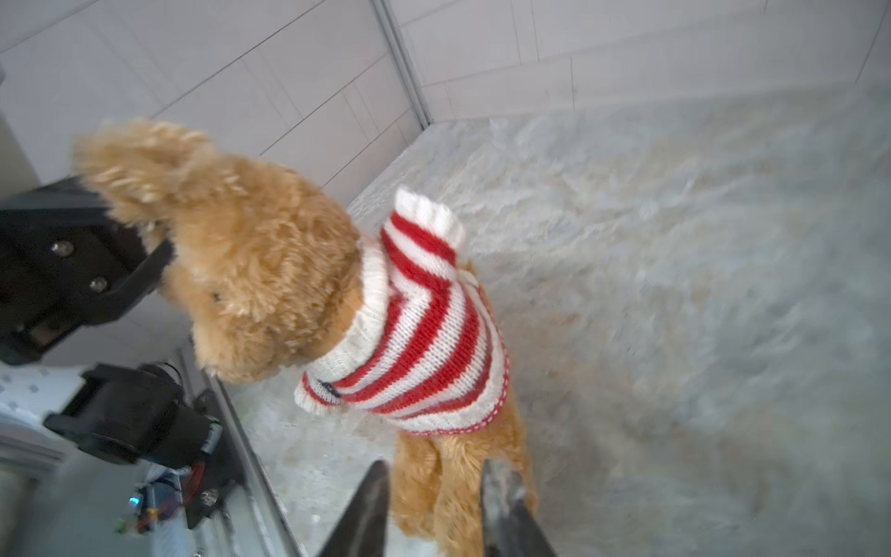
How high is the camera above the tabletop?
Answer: 284 mm
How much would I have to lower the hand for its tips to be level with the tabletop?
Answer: 190 mm
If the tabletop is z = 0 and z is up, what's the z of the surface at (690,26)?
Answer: 72 mm
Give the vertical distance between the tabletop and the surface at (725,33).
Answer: 57 mm
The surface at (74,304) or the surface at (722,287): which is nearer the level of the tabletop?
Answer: the surface at (722,287)
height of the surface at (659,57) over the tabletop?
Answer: 43 mm
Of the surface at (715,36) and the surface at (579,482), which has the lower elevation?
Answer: the surface at (579,482)
